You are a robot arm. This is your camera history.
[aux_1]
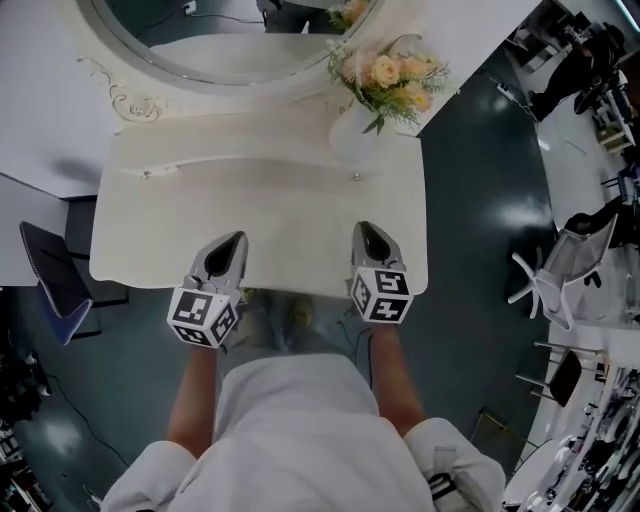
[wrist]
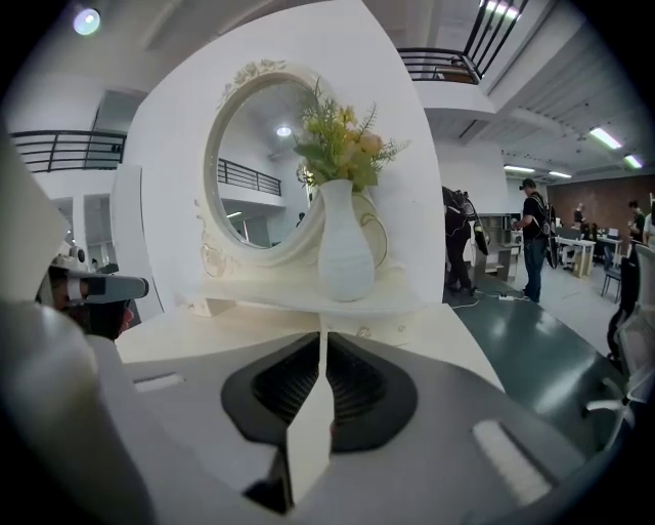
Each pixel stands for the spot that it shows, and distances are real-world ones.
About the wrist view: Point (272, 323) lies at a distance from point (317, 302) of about 21.1 cm.
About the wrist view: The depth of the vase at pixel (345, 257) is 28.1 cm.
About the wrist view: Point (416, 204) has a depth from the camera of 37.8 cm.
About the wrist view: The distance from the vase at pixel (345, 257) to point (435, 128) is 360.8 cm.
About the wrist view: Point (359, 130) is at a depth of 23.8 cm.
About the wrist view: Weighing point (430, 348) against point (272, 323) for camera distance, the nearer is point (430, 348).
